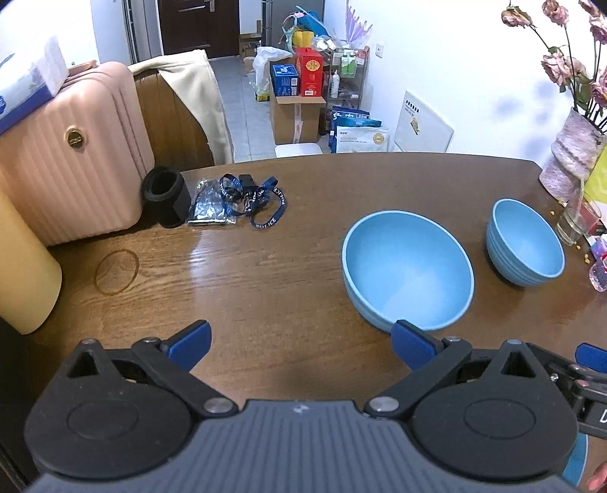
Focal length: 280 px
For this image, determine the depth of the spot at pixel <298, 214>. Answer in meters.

0.422m

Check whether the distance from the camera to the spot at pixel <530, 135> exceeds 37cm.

yes

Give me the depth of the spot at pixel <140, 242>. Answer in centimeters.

37.6cm

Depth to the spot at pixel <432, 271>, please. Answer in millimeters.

335mm

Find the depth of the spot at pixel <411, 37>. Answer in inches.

42.6in

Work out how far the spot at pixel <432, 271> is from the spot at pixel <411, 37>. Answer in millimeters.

1429mm

